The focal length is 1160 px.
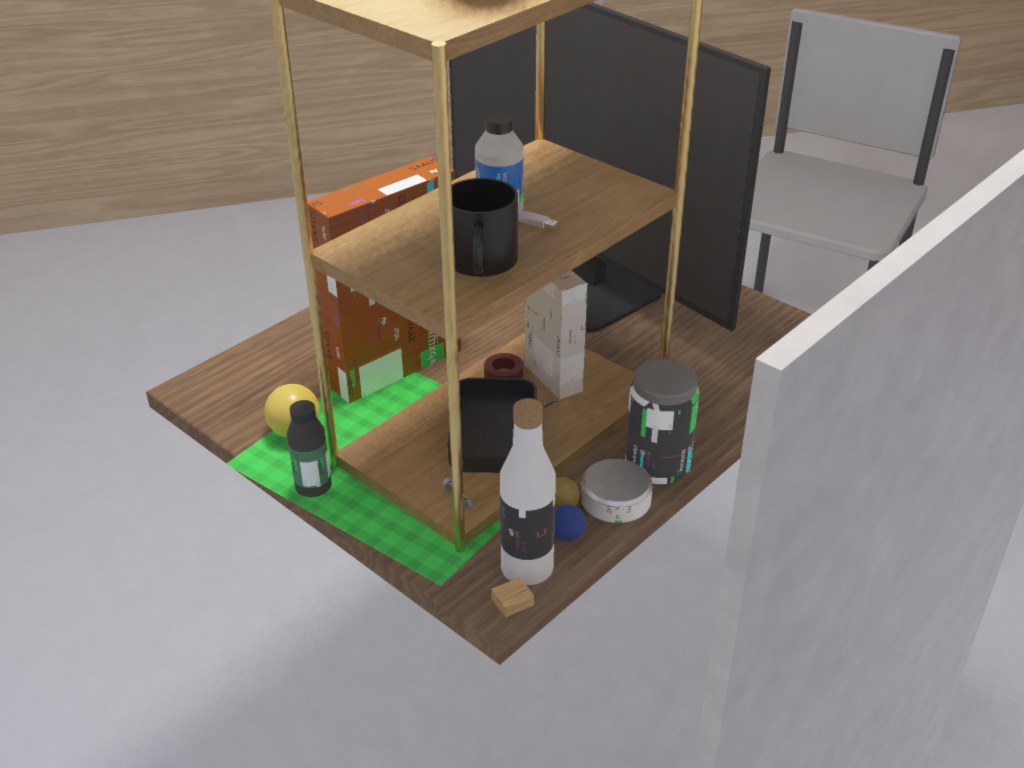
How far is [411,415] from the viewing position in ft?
4.990

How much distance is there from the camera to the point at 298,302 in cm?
342.8

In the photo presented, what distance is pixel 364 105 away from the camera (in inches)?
150.53

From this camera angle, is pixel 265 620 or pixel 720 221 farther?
pixel 265 620

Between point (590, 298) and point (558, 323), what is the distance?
0.291 m

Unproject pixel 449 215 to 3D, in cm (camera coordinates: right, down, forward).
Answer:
(-5.8, -15.7, 108.1)

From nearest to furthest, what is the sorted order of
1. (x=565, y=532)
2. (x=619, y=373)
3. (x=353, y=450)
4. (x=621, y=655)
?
(x=565, y=532), (x=353, y=450), (x=619, y=373), (x=621, y=655)

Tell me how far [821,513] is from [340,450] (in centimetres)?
68.8

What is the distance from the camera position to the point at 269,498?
275.3 cm

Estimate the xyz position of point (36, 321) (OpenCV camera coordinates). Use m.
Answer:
(-1.372, -0.180, 3.353)

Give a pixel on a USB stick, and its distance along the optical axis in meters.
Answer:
[536,220], 1.320 meters

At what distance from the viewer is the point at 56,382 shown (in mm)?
3120

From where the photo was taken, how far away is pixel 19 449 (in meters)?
2.899

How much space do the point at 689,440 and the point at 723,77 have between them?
17.39 inches

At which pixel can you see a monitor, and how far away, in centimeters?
(636, 132), 156.1 centimeters

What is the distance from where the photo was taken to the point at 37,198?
3.714 meters

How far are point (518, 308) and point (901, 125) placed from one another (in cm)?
165.7

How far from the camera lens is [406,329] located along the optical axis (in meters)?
1.574

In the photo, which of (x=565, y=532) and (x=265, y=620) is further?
(x=265, y=620)
